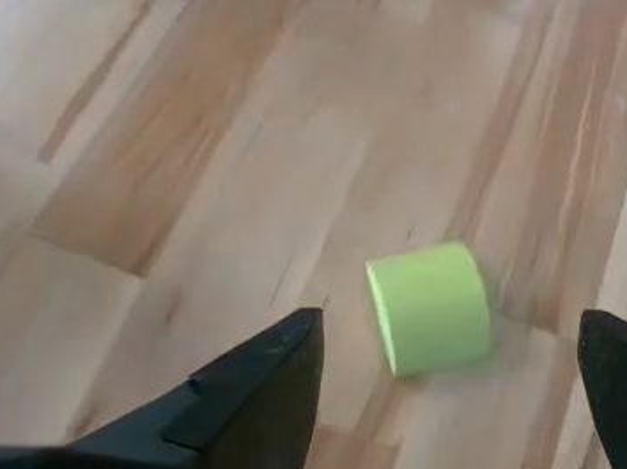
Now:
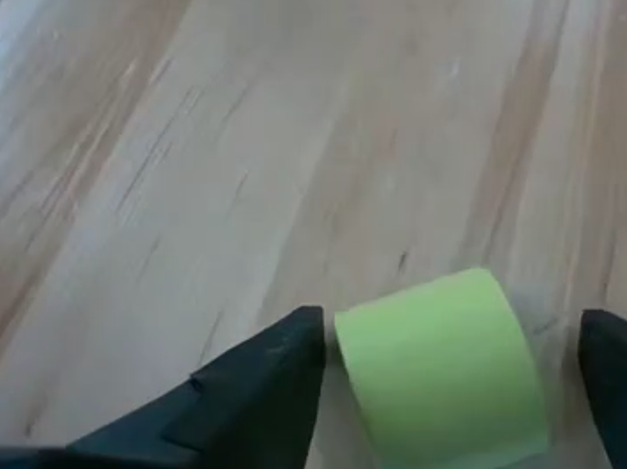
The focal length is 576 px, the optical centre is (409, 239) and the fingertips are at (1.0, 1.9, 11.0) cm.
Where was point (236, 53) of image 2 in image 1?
[308, 80]
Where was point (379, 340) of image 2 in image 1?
[398, 280]
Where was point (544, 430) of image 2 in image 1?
[487, 344]
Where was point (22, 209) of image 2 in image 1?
[160, 175]
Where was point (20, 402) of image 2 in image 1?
[162, 301]
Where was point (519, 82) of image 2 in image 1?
[495, 120]
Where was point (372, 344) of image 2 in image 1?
[393, 282]
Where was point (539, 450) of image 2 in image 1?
[484, 355]
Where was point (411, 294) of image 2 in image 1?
[416, 256]
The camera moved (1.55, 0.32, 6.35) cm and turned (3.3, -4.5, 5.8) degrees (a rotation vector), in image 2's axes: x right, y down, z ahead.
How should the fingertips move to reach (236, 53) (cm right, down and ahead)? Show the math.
Same point in image 1: (308, 80)
Lens distortion: small
Corrected for the turn = (308, 80) rotated by (-3.3, 4.5, -5.8) degrees = (342, 125)
Shift in x = 342 - 236 = 106 px
Pixels from centre = 342 - 409 = -67 px
Depth = (focal length * move right - pixels from centre * move ahead) / shift = (576 * 1.55 - (-67) * 6.35) / 106 = (892.8 - (-425.45)) / 106 = 1318.25 / 106 = 12.4 cm
Right of the camera = (x - centre x) * depth / focal length = (236 - 409) * 12.4 / 576 = -3.7 cm
Down from the camera = (y - centre y) * depth / focal length = (53 - 239) * 12.4 / 576 = -4.0 cm
From the fingertips = (right, down, depth) - fingertips = (-3.7, -4.0, 12.4) - (1.0, 1.9, 11.0) = (-4.7, -5.9, 1.4) cm
Between the fingers? no
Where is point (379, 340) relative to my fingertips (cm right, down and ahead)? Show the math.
Same point in image 1: (398, 280)
Lens distortion: small
Corrected for the turn = (398, 280) rotated by (-3.3, 4.5, -5.8) degrees = (449, 312)
Shift in x = 449 - 379 = 70 px
Pixels from centre = 449 - 409 = 40 px
Depth = (focal length * move right - pixels from centre * move ahead) / shift = (576 * 1.55 - 40 * 6.35) / 70 = (892.8 - 254) / 70 = 638.8 / 70 = 9.1 cm
Right of the camera = (x - centre x) * depth / focal length = (379 - 409) * 9.1 / 576 = -0.5 cm
Down from the camera = (y - centre y) * depth / focal length = (340 - 239) * 9.1 / 576 = 1.6 cm
From the fingertips = (right, down, depth) - fingertips = (-0.5, 1.6, 9.1) - (1.0, 1.9, 11.0) = (-1.5, -0.3, -1.9) cm
Between the fingers? yes
